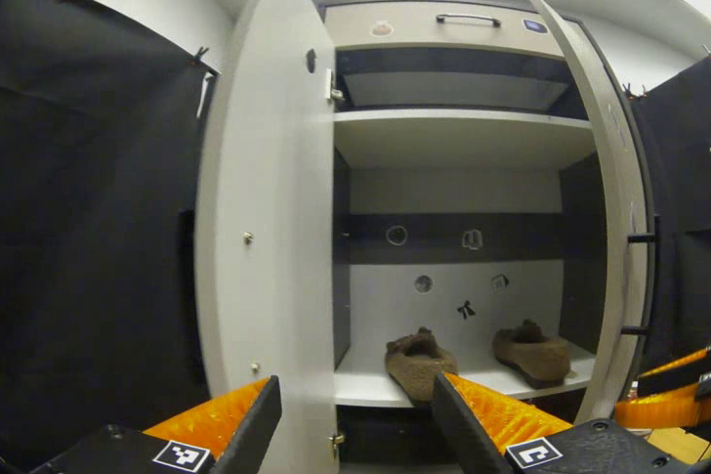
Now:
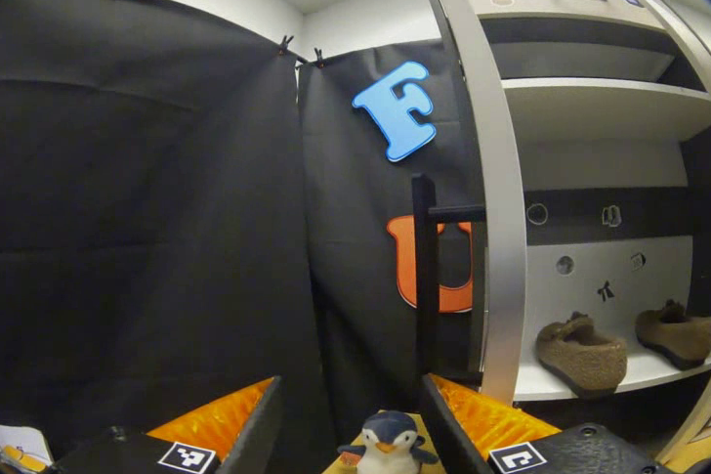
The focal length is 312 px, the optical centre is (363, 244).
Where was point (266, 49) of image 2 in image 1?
[179, 60]
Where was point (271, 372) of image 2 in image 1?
[151, 374]
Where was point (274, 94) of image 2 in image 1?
[178, 105]
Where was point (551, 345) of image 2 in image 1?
[393, 357]
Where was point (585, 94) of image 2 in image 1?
[448, 124]
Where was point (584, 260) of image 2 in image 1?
[443, 280]
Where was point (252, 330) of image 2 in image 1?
[132, 332]
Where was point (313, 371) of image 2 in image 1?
[192, 376]
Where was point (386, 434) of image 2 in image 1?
hidden
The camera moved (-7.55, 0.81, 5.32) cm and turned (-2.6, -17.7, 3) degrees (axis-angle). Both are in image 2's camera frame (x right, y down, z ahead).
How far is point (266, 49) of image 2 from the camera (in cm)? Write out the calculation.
Same point in image 1: (179, 60)
Lens distortion: too large to triangulate
Depth by eye ≈ 64.1 cm
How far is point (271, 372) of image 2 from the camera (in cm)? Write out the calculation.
Same point in image 1: (151, 374)
Lens distortion: too large to triangulate
Depth by eye ≈ 62.3 cm
